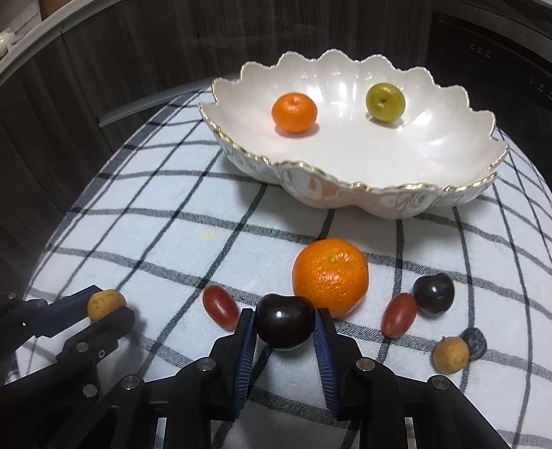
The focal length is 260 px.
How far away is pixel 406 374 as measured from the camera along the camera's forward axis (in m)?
0.113

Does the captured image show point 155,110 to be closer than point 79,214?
No

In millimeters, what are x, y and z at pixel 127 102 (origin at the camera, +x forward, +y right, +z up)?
(579, -416, 353)

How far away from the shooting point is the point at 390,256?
0.166 meters

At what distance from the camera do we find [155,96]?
1.943ft

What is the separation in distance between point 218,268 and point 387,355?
122mm

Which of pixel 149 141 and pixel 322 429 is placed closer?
pixel 322 429

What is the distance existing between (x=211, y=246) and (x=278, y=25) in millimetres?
615

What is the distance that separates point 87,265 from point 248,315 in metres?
0.173

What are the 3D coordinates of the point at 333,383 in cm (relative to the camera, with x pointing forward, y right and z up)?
(6.6, 1.7, -4.8)

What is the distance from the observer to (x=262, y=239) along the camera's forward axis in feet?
0.609

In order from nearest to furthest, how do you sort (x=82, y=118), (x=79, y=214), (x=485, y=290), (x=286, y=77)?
1. (x=485, y=290)
2. (x=79, y=214)
3. (x=286, y=77)
4. (x=82, y=118)

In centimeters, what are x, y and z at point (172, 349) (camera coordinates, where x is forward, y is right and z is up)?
(13.5, -6.5, -7.5)

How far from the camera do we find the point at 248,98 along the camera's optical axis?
26.2 centimetres

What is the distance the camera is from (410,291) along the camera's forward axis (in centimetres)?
14.7

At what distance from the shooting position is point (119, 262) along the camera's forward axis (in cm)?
18.1

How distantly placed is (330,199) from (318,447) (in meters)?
0.139

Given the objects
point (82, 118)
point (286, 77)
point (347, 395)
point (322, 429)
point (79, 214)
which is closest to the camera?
point (347, 395)

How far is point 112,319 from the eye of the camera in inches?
4.55

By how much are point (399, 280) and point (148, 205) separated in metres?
0.218

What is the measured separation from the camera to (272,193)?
8.48 inches

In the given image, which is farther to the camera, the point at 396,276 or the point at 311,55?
the point at 311,55

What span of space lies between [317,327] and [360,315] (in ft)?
0.164
